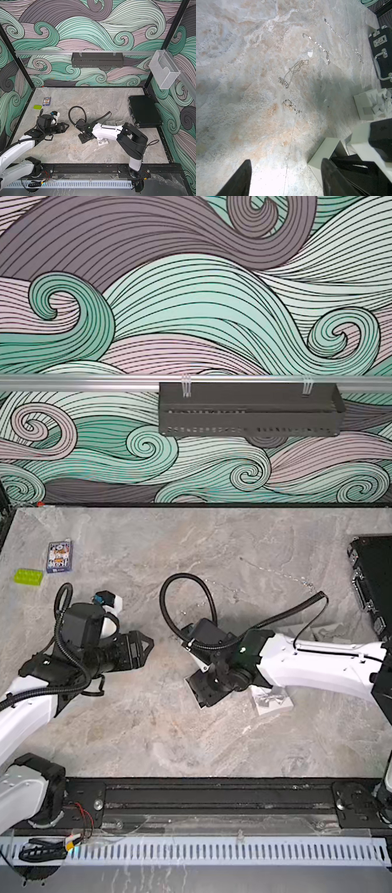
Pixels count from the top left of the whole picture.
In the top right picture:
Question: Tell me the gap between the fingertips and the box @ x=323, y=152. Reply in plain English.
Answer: 14.9 centimetres, roughly.

